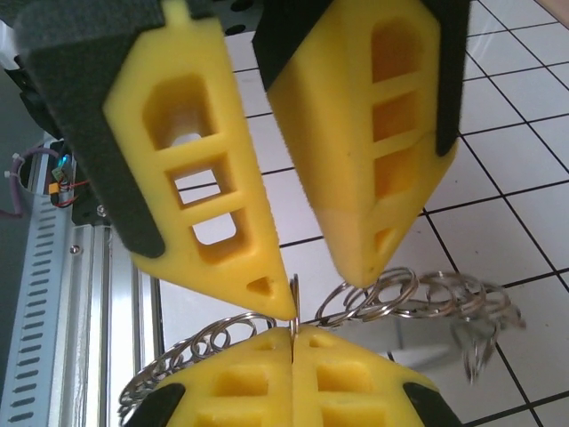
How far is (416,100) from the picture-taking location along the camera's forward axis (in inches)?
2.68

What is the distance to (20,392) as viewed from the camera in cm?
29.9

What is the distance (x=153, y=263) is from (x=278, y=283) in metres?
0.026

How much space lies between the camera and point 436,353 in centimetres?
31.9

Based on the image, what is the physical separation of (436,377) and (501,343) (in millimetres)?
74

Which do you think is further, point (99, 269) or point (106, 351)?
point (99, 269)

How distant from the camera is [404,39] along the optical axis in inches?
2.48

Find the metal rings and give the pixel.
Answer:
(400, 298)

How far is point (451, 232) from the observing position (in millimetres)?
384

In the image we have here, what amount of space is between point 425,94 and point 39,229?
1.424 ft

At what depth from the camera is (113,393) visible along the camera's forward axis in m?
0.299

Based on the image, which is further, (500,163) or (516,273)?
(500,163)

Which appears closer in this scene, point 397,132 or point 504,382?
point 397,132

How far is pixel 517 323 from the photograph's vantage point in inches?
12.99

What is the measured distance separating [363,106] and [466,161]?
0.433m

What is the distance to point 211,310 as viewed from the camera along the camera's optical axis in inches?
13.27

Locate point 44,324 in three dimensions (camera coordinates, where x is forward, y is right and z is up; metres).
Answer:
(0.329, -0.227, -0.101)

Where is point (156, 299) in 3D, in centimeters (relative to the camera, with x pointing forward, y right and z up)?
(34.3, -12.6, -8.0)
